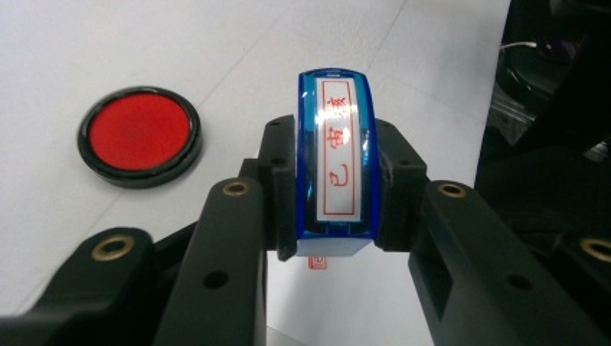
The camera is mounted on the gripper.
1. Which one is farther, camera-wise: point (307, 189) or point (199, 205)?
point (199, 205)
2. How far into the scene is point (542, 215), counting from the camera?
238 millimetres
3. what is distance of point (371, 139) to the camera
93 millimetres
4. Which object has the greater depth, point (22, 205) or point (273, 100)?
point (273, 100)
